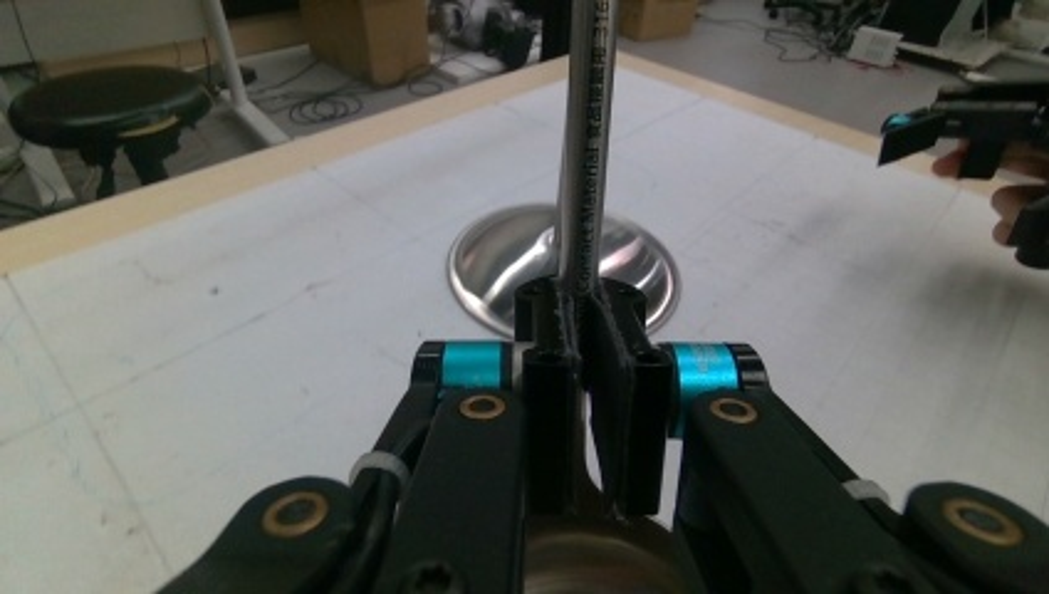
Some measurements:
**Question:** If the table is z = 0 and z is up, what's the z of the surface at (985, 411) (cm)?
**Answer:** Its height is 0.0 centimeters.

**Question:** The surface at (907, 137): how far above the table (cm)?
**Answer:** Its height is 8.9 centimeters.

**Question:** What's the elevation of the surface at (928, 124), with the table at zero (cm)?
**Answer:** It's 9.7 centimeters up.

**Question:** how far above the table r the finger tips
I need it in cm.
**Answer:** I'd estimate 13.6 centimeters.

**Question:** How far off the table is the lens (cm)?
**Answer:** The camera is at 21.6 centimeters.

